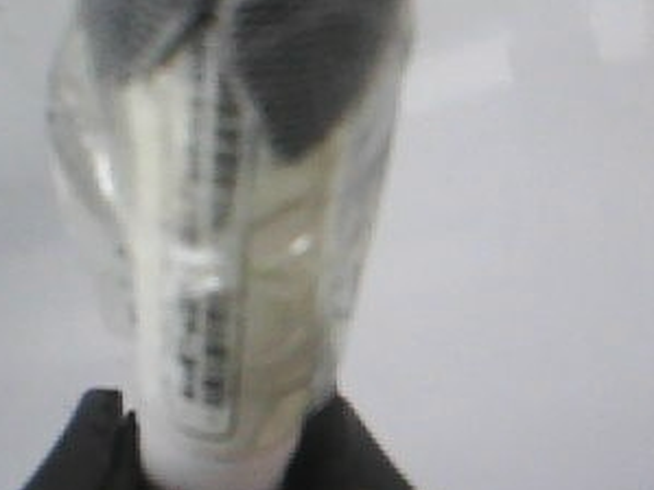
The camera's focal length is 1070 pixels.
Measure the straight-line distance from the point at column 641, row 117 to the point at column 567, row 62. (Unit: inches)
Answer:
0.9 in
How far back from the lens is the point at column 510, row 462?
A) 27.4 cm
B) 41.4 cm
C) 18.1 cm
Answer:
A
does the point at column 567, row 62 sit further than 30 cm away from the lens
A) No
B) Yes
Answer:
A
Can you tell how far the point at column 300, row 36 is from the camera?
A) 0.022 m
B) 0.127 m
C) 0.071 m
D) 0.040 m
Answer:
C
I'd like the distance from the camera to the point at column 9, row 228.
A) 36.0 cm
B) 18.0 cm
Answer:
B
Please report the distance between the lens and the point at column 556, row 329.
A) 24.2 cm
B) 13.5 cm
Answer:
A
